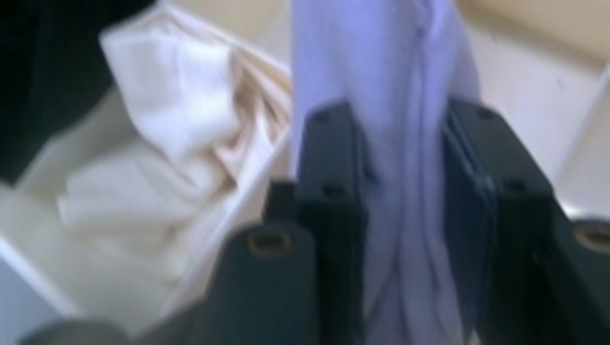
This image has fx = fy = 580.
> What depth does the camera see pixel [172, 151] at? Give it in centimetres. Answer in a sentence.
From where the picture was taken, pixel [172, 151] is about 15.3 cm away.
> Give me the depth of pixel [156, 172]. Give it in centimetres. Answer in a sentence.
Judging by eye, pixel [156, 172] is 15.9 cm from the camera.
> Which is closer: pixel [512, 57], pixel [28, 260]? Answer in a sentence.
Of the two, pixel [512, 57] and pixel [28, 260], the one nearest the camera is pixel [28, 260].
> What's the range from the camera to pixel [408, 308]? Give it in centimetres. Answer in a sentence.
Pixel [408, 308] is at a depth of 9.9 cm.
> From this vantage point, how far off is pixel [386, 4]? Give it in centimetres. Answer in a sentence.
The camera depth at pixel [386, 4] is 9.2 cm.
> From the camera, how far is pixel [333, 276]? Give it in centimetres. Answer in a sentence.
The camera is separated from pixel [333, 276] by 7.7 cm.
